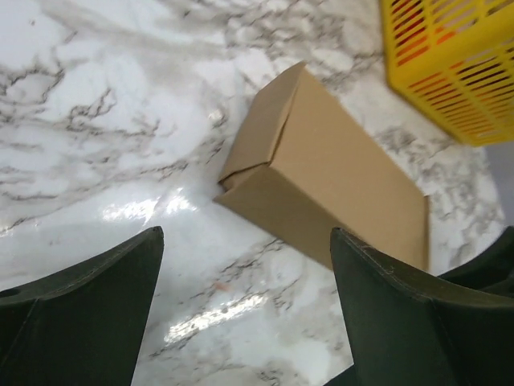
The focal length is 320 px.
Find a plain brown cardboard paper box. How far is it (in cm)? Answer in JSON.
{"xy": [303, 173], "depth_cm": 18.6}
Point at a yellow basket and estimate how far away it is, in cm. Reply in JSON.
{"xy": [450, 47], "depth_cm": 33.3}
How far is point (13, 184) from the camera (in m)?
0.14
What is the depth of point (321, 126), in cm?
21.0
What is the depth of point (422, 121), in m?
0.45
